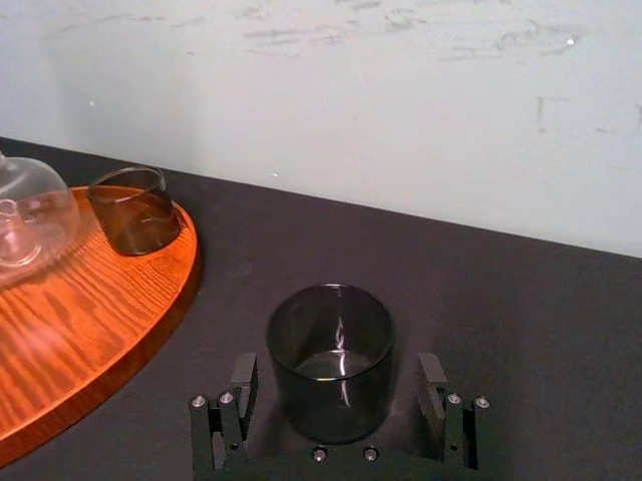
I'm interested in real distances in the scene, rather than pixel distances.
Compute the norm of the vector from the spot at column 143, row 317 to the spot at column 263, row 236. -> 13.2 cm
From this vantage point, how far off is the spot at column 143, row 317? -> 29.9 cm
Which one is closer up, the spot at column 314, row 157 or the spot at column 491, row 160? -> the spot at column 491, row 160
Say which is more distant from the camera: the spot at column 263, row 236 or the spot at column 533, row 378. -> the spot at column 263, row 236
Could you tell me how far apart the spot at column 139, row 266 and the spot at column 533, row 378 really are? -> 32.0 cm
